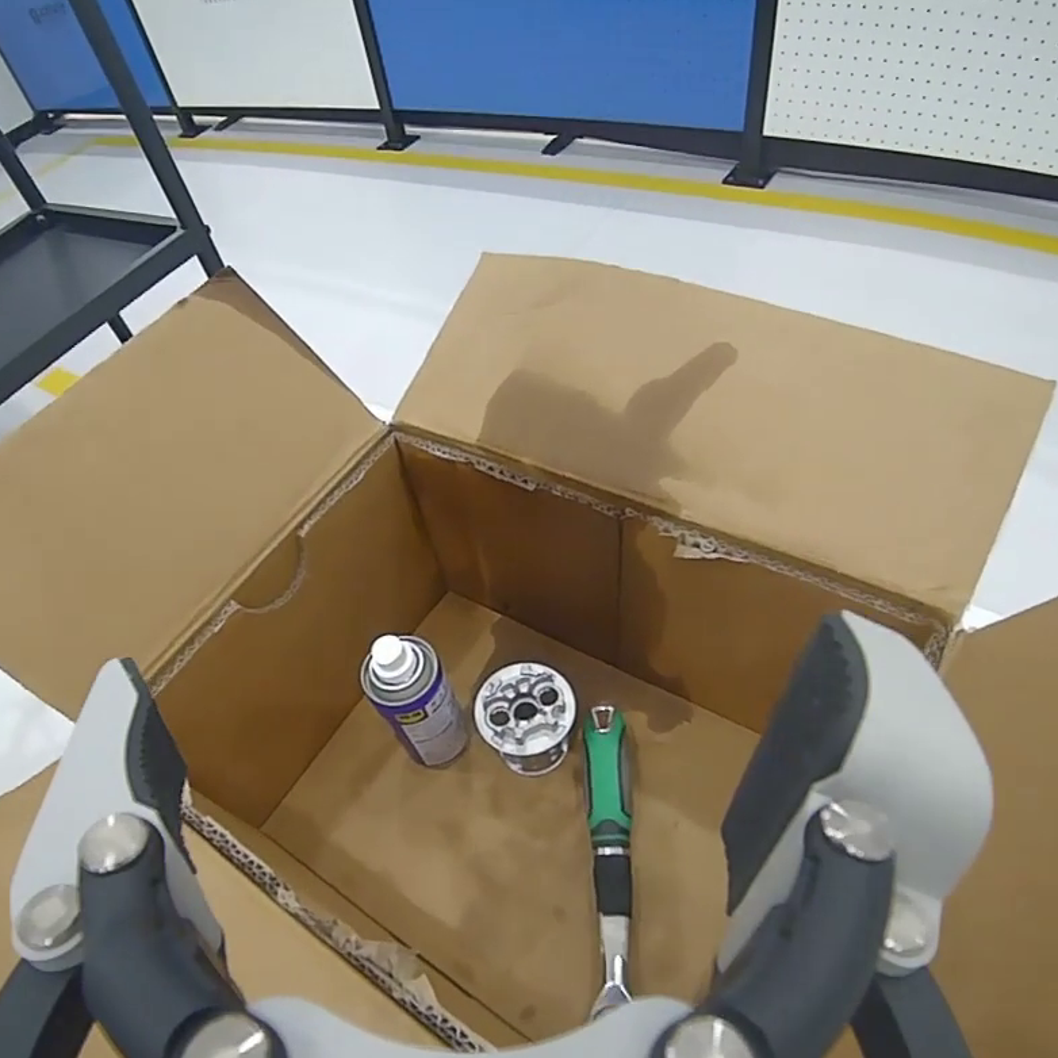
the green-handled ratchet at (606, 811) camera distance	36.1 cm
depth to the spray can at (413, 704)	34.6 cm
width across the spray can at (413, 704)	4.0 cm
